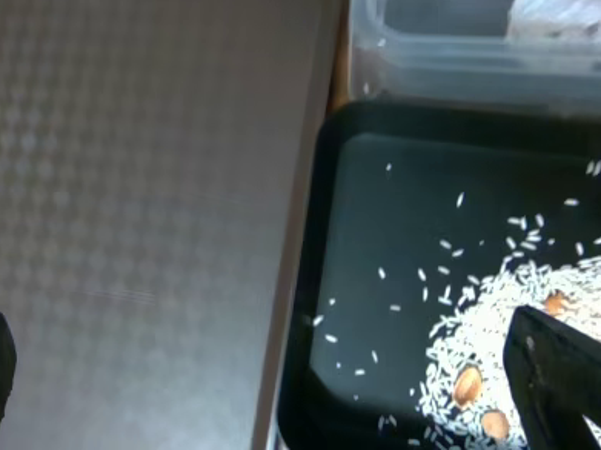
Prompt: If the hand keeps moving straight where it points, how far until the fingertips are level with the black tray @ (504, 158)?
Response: 0.184 m

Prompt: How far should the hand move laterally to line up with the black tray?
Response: 0.141 m right

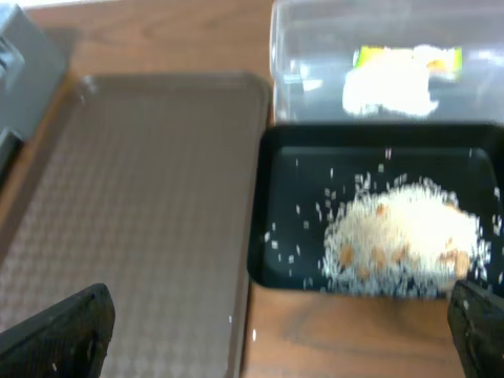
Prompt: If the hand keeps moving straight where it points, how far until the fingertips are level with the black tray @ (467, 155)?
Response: 0.298 m

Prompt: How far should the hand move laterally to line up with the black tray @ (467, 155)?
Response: 0.220 m right

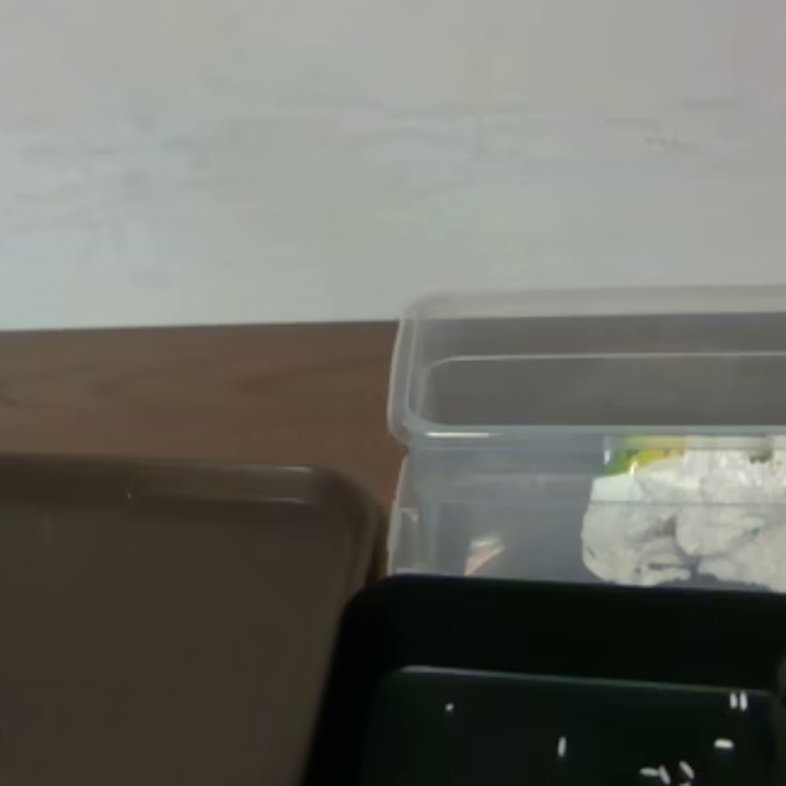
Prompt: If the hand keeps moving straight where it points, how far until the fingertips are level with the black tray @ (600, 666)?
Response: 0.166 m

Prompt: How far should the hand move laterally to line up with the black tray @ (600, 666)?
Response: 0.090 m right

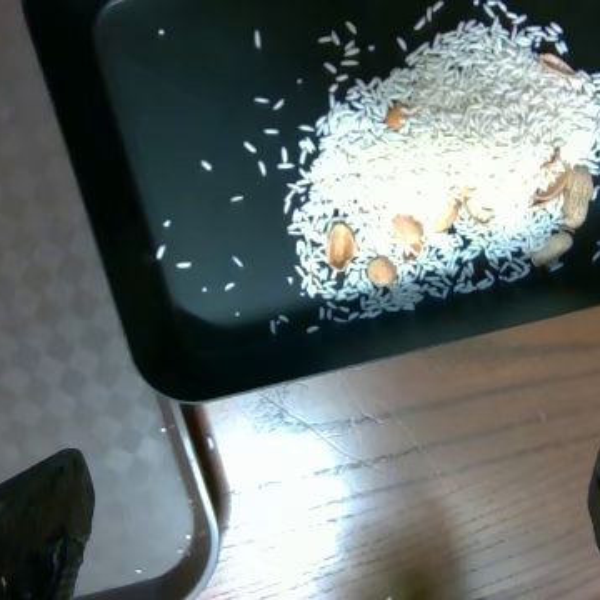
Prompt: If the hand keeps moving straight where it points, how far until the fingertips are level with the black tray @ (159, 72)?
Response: 0.188 m

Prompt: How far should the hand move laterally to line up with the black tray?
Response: 0.078 m left

